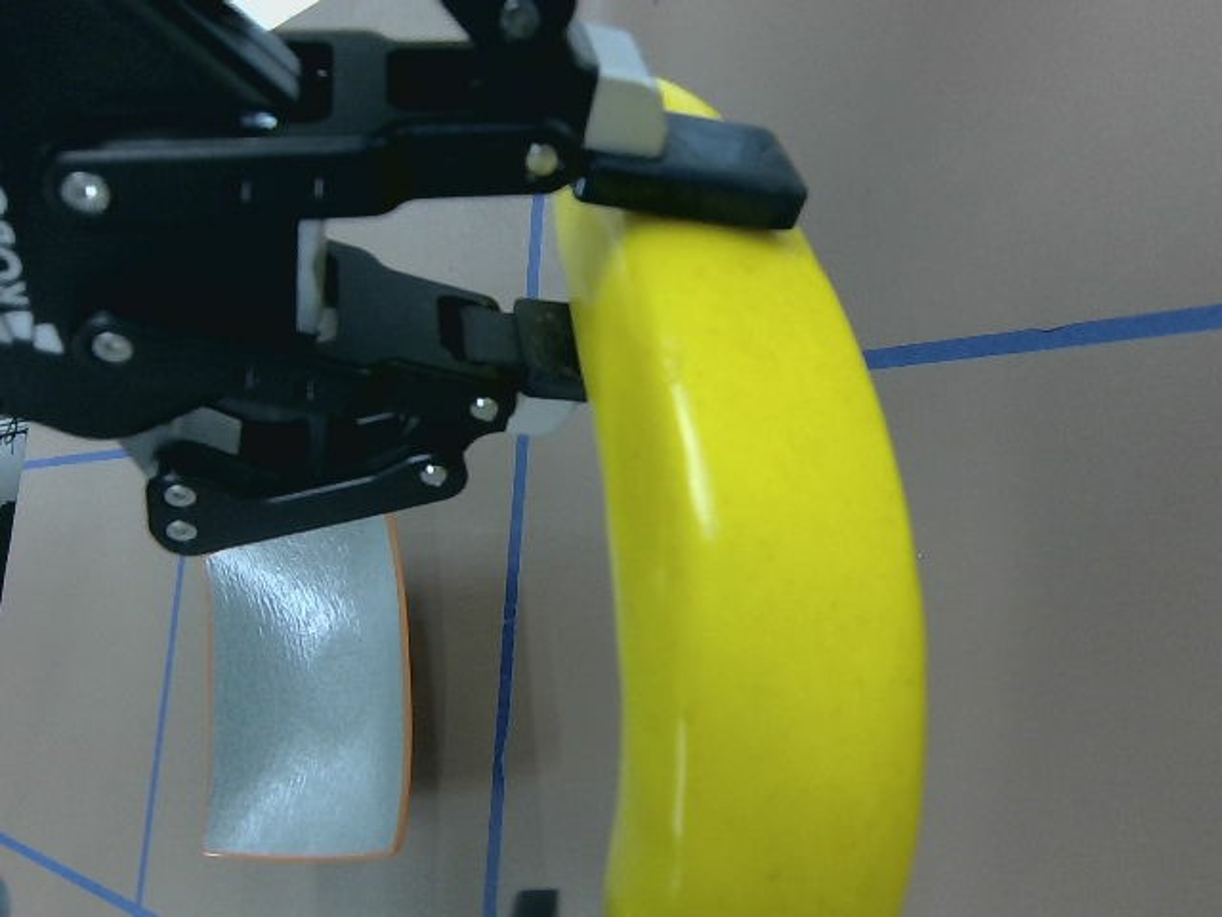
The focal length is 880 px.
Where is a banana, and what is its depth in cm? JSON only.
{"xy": [764, 572], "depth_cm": 13.0}
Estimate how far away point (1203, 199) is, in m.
0.35
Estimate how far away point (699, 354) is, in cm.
14.6
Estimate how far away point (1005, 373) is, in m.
0.39
